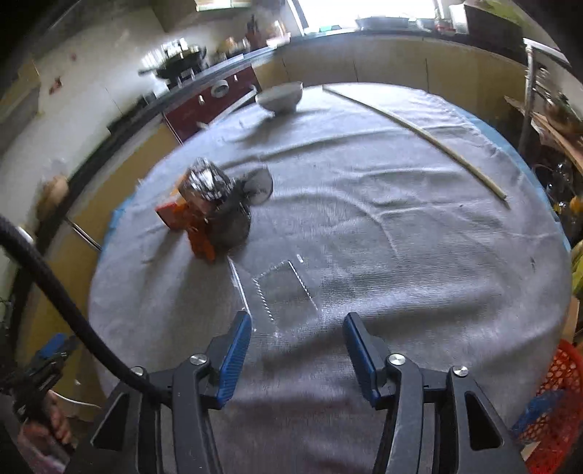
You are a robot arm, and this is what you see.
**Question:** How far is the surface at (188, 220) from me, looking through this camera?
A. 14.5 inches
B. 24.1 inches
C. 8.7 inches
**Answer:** C

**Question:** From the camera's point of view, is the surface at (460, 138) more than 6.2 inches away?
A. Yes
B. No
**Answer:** A

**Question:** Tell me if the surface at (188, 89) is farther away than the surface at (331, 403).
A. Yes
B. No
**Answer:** A

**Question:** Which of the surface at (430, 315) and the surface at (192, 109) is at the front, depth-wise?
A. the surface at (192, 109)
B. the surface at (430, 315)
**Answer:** B

